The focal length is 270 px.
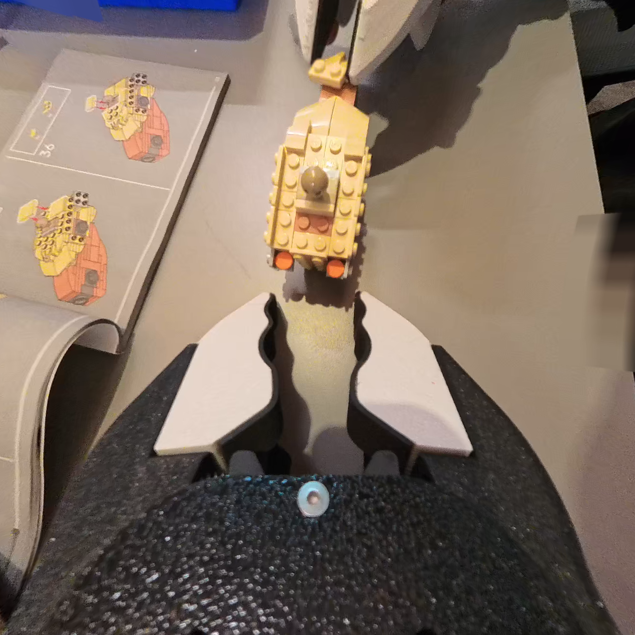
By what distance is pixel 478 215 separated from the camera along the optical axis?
0.157 m

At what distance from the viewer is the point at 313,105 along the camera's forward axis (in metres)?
0.117

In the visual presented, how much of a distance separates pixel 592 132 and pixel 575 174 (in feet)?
0.347

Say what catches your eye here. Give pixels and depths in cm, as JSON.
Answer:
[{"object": "grey table", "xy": [481, 275], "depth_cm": 14.9}, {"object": "open instruction booklet", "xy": [103, 172], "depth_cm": 16.8}, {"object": "tan lego model", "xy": [317, 192], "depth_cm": 10.0}]

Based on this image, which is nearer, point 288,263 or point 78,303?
point 288,263

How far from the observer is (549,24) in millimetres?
188

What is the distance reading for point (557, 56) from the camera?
0.182m

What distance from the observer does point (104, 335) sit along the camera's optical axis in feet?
0.453

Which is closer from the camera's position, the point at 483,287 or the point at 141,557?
the point at 141,557

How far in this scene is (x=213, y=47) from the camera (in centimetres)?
19.3

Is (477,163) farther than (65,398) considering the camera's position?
Yes

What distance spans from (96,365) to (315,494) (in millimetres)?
150

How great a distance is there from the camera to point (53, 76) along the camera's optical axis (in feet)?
0.613

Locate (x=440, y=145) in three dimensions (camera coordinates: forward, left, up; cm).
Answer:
(16.9, -7.8, 10.9)

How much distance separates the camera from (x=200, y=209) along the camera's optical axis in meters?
0.163

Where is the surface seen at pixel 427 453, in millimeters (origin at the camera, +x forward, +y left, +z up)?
(61, -25, -31)

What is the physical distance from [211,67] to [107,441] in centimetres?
24.3

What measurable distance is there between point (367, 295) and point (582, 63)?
0.418 m
